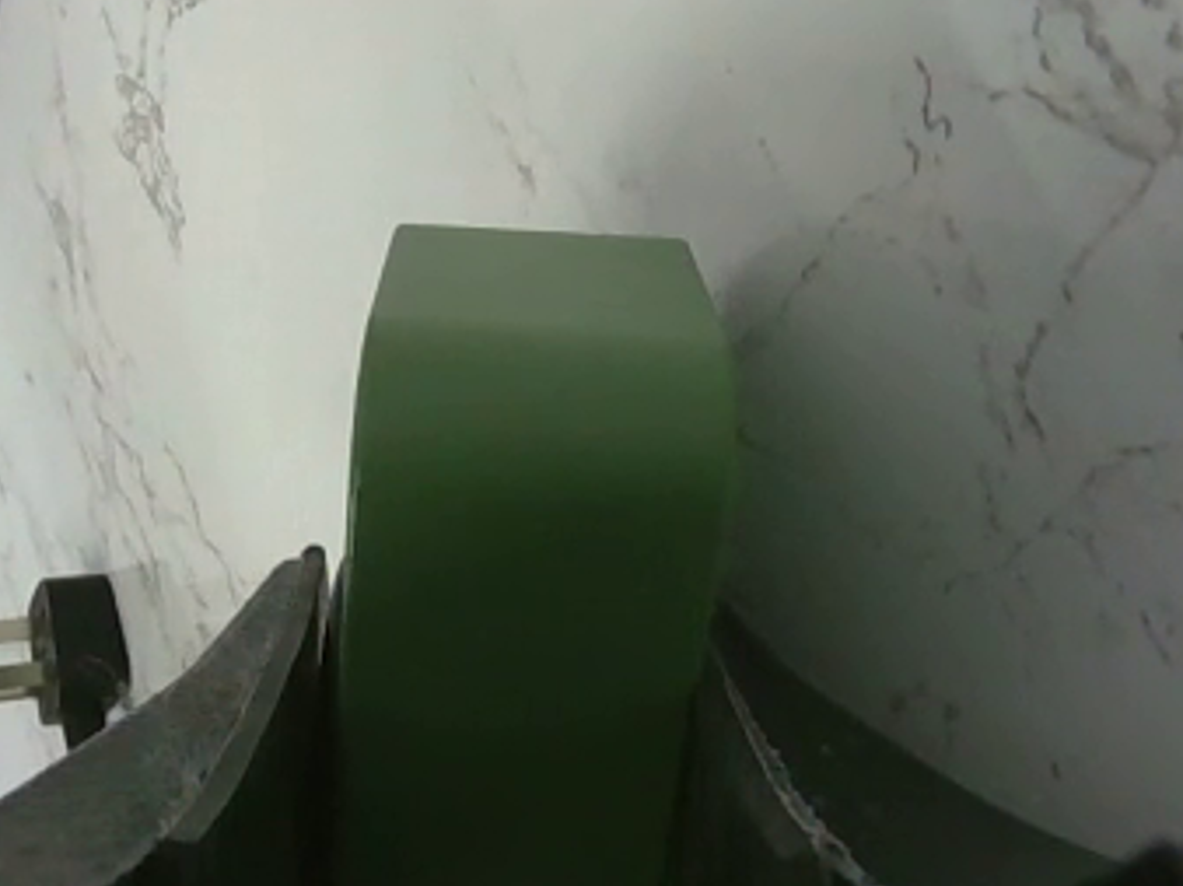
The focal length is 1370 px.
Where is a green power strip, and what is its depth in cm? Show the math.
Position in the image: (547, 435)
Edges: (338, 729), (680, 750)
Size in pixels = √((680 − 338)² + (750 − 729)²) = 343 px
Physical size ≈ 2.7 cm
Distance = focal length × physical size ÷ size in pixels = 1370 × 2.7 ÷ 343 = 10.8 cm
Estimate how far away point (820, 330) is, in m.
0.130
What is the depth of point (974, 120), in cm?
11.2
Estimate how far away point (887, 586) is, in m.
0.127
